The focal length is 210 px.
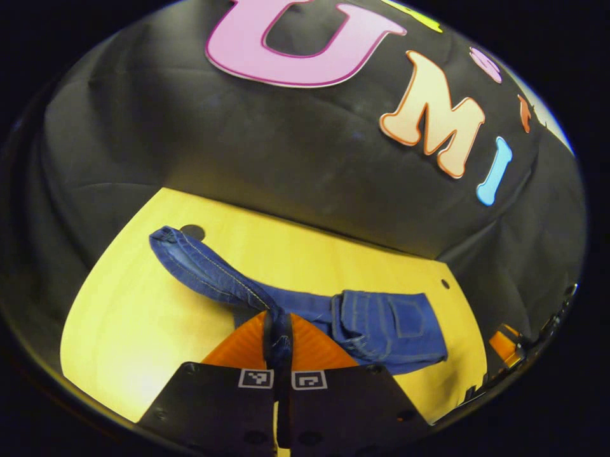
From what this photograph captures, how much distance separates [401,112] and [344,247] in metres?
0.420

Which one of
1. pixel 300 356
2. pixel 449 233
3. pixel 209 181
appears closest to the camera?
pixel 300 356

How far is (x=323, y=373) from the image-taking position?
0.225ft

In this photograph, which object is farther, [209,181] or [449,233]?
[449,233]

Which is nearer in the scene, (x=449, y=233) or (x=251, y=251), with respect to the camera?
(x=251, y=251)

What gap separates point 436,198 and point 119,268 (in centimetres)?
77.1

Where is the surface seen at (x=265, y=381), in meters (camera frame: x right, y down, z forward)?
(-0.014, 0.072, 0.060)

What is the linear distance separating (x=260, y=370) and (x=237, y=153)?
0.409m

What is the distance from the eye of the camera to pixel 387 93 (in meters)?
0.295

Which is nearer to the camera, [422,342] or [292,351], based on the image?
[292,351]

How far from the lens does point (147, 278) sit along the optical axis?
0.256 meters

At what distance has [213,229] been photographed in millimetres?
411

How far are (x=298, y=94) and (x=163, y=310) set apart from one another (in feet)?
1.542

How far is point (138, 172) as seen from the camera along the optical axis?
349 mm

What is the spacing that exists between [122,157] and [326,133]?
0.469 m

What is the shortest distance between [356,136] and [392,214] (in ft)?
0.886

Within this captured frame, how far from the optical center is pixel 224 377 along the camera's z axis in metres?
0.059

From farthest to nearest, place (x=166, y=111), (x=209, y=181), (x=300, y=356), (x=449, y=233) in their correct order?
(x=449, y=233)
(x=209, y=181)
(x=166, y=111)
(x=300, y=356)

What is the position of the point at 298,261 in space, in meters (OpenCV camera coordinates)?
(-0.014, 0.084, 0.446)

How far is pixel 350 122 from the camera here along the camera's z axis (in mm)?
344

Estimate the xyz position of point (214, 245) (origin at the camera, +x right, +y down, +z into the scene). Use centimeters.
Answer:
(-18.1, 3.8, 37.8)

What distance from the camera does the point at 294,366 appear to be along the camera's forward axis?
0.263 ft

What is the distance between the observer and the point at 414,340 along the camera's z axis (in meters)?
0.323
